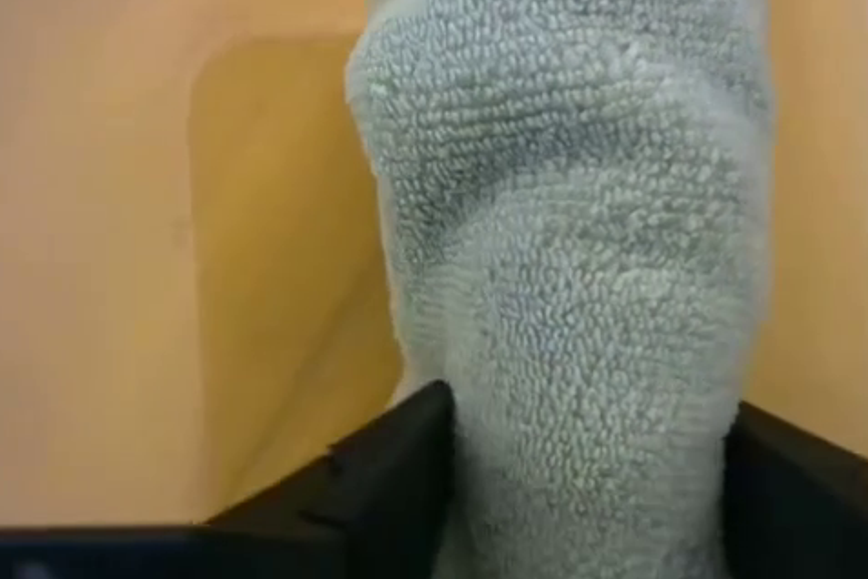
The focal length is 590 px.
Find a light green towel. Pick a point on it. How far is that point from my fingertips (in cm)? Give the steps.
Where the fingertips would meet: at (572, 407), depth: about 11.0 cm
Light green towel: at (570, 299), depth: about 8.5 cm
Forward = object depth - fingertip depth = 8.5 - 11.0 = -2.5 cm
Right of the fingertips: about -0.3 cm
Down from the fingertips: about -2.0 cm
Distance = sqrt(forward^2 + right^2 + down^2) = sqrt((-2.5)^2 + (-0.3)^2 + (-2.0)^2) = 3.2 cm
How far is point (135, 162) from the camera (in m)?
0.130
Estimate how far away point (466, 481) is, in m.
0.091
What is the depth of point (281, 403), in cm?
13.1
